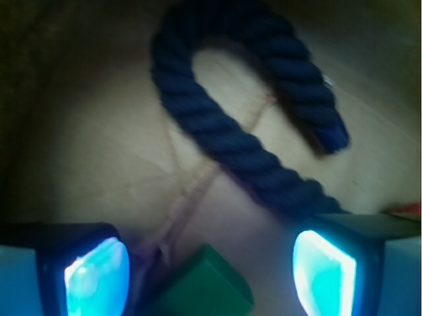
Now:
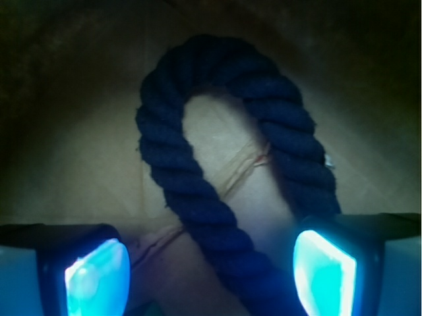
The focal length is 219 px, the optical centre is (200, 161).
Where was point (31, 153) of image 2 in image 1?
[51, 142]
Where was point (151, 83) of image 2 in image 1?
[159, 48]
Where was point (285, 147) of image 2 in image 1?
[291, 77]
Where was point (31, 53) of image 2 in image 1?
[29, 44]
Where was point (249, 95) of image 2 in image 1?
[251, 40]
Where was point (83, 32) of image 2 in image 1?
[75, 15]
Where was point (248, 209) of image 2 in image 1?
[268, 142]
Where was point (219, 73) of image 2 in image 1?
[219, 26]
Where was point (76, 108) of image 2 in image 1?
[87, 89]
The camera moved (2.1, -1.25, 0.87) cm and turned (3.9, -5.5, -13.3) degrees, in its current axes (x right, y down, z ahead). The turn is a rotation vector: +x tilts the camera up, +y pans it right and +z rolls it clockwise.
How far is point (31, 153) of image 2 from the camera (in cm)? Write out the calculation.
Same point in image 1: (51, 142)
Lens distortion: too large to triangulate
Estimated depth ≈ 9.3 cm
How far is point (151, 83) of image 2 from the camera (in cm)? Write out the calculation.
Same point in image 1: (159, 48)
Lens distortion: small
With the camera's turn undone = (159, 48) rotated by (-3.9, 5.5, 13.3) degrees = (205, 63)
Shift in x = 205 - 151 = 54 px
Pixels from centre = 205 - 200 = 5 px
Depth = (focal length * move right - pixels from centre * move ahead) / shift = (219 * 2.1 - 5 * 0.87) / 54 = (459.9 - 4.35) / 54 = 455.55 / 54 = 8.4 cm
